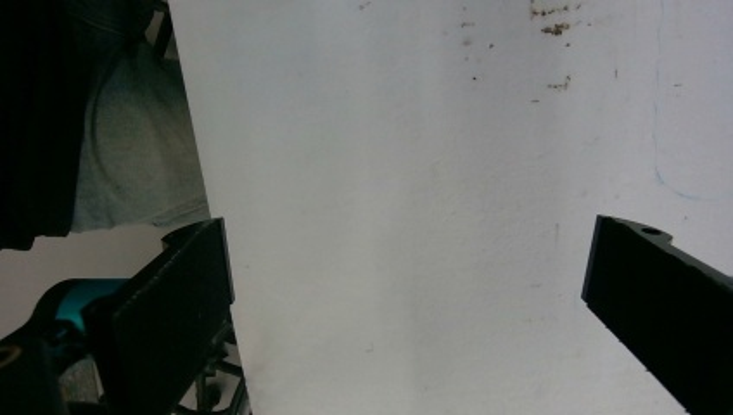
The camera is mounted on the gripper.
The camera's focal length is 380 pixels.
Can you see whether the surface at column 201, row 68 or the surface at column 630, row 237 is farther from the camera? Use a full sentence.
Of the two, the surface at column 201, row 68 and the surface at column 630, row 237, the farther is the surface at column 201, row 68.
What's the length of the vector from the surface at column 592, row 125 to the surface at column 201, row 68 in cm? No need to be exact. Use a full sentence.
The vector from the surface at column 592, row 125 to the surface at column 201, row 68 has a length of 26 centimeters.
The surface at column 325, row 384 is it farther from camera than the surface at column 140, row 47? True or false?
false
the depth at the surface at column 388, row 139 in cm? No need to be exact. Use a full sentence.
The depth of the surface at column 388, row 139 is 25 centimeters.
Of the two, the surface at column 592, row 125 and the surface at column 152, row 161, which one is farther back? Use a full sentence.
Given the surface at column 592, row 125 and the surface at column 152, row 161, the farther one from the lens is the surface at column 152, row 161.
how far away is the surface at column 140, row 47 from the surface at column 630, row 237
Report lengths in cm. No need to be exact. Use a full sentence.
Taking depth into account, the surface at column 630, row 237 and the surface at column 140, row 47 are 45 centimeters apart.
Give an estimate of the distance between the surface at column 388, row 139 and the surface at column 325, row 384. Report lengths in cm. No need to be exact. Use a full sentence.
The distance separating the surface at column 388, row 139 and the surface at column 325, row 384 is roughly 19 centimeters.
